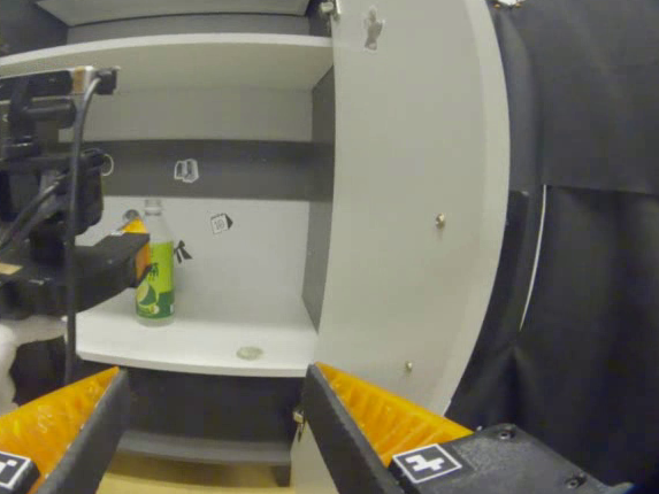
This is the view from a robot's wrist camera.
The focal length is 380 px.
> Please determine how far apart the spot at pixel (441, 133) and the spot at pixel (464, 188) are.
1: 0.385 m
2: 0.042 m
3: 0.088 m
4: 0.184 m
2
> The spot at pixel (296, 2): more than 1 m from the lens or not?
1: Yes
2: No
2
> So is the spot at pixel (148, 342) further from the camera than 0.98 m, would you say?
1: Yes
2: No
2
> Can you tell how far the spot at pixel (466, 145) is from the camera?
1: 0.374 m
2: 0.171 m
2
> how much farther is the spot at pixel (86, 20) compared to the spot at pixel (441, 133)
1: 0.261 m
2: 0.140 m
1
